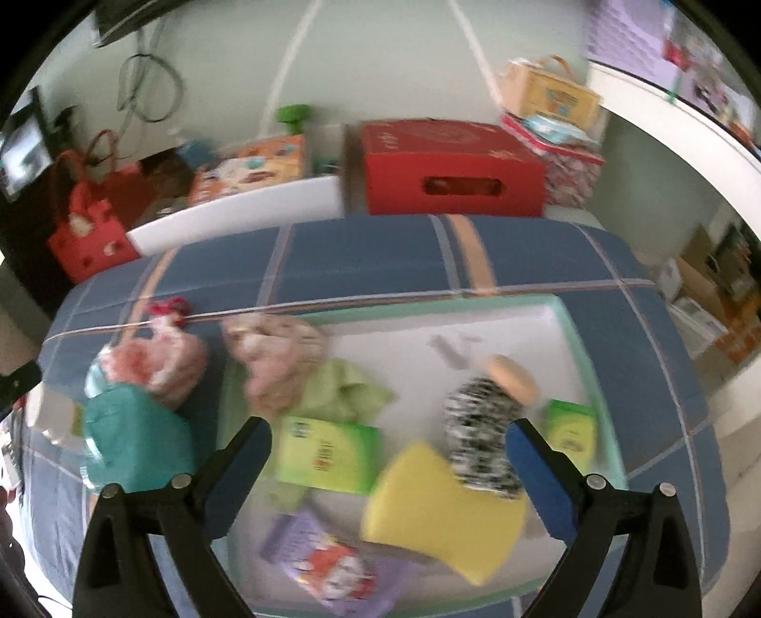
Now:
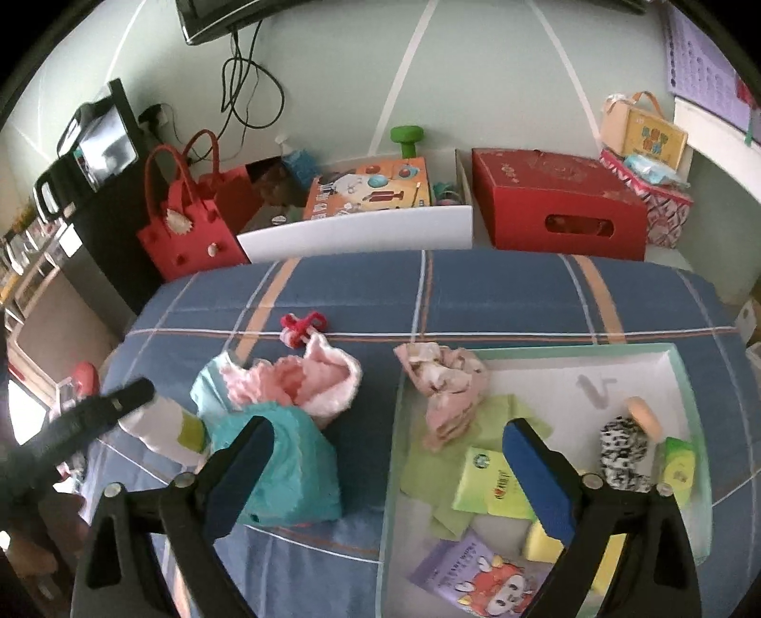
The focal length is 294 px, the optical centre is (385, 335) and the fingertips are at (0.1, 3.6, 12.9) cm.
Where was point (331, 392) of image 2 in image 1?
[165, 368]
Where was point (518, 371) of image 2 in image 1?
[360, 335]
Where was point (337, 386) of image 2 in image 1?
[172, 362]
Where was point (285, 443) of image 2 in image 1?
[122, 417]
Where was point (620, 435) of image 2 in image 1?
[471, 399]
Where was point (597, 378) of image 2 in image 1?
[456, 337]
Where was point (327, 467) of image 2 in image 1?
[173, 440]
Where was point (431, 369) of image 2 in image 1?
[249, 338]
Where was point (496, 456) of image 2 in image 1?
[320, 425]
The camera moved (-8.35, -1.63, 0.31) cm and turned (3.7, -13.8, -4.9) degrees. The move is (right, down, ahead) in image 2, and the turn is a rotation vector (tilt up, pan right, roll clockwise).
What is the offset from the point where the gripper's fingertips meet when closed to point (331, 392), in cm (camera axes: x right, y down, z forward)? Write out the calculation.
In image 1: (165, 368)
Lens distortion: too large to triangulate
Depth ≈ 20.8 cm
Right of the camera ≈ -3.9 cm
Down from the camera ≈ 4.2 cm
Offset = (right, down, depth) − fingertips = (-3.9, 4.2, 20.8) − (0.1, 3.6, 12.9) = (-4.0, 0.6, 7.9) cm
If I closed now, would that point be between the fingertips? no
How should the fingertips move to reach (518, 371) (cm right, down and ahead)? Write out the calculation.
In image 1: (360, 335)
Lens distortion: too large to triangulate
Depth ≈ 24.9 cm
Right of the camera ≈ 12.3 cm
Down from the camera ≈ 3.3 cm
Offset = (right, down, depth) − fingertips = (12.3, 3.3, 24.9) − (0.1, 3.6, 12.9) = (12.2, -0.3, 12.0) cm
If I closed now, would that point be between the fingertips? no
